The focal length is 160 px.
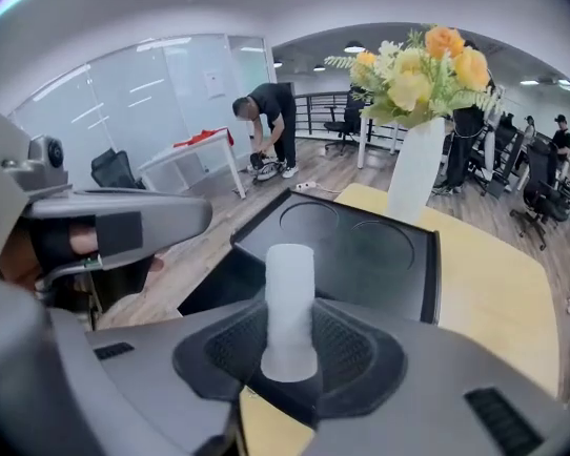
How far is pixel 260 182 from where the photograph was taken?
6.840 feet

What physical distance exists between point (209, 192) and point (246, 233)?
2.25 metres

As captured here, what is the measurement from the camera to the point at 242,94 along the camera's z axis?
241.6cm

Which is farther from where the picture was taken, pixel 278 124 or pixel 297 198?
pixel 278 124

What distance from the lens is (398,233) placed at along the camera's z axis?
0.570 feet

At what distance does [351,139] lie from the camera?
2546mm

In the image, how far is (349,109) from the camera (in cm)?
204.8

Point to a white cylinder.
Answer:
[289,302]

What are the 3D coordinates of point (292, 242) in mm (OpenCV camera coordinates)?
(10, 17, 194)

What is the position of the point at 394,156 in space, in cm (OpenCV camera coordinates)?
(177.5, -116.6, 213.6)

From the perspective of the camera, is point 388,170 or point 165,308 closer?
point 165,308

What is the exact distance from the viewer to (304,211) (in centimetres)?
23.0

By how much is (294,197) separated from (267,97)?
1.59m

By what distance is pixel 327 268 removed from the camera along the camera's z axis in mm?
163

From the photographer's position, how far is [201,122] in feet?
7.11

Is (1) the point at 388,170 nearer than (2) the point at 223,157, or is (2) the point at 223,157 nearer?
(1) the point at 388,170

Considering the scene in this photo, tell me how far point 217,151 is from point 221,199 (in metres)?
1.24

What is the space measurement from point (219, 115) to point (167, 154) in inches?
66.75
